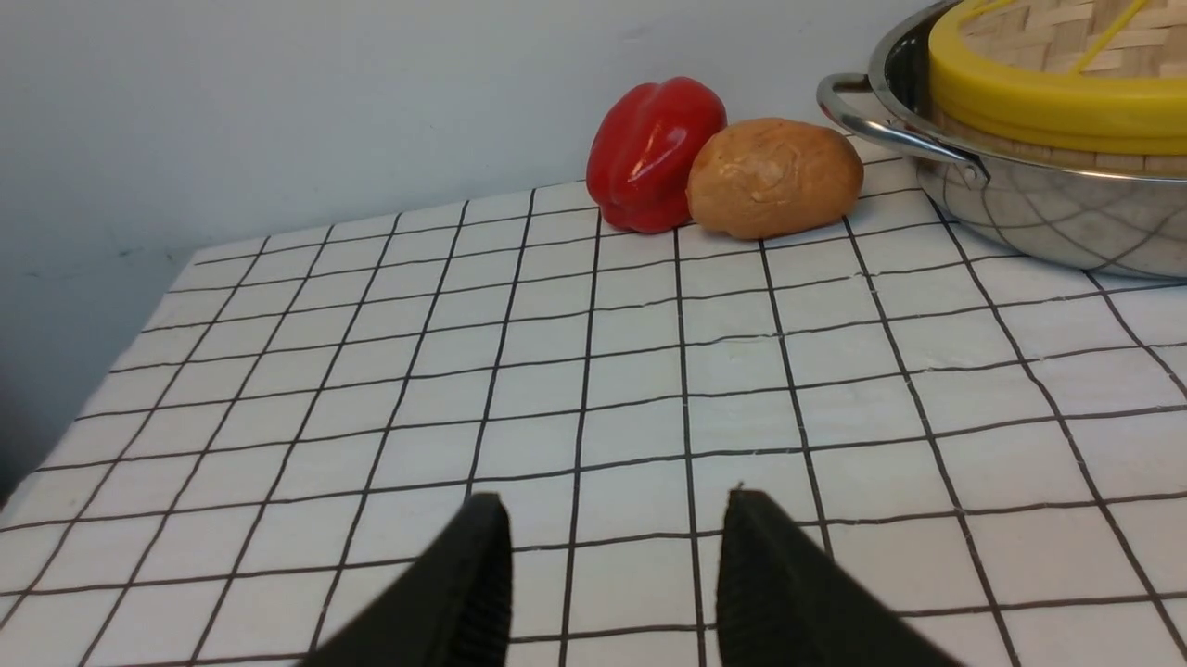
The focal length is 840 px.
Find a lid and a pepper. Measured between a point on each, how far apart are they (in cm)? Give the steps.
Lid: pixel (1057, 75), depth: about 34.6 cm
Pepper: pixel (657, 128), depth: about 45.3 cm
Offset in the image plane: about 15.7 cm
Depth offset = 45.3 - 34.6 = 10.7 cm
Distance = sqrt(offset in the image plane^2 + depth offset^2) = sqrt(15.7^2 + 10.7^2) = 19.0 cm
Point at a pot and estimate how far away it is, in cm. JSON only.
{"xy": [1094, 220], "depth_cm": 34.6}
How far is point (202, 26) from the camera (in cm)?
49.4
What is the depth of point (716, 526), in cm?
30.9
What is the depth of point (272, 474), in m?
0.377
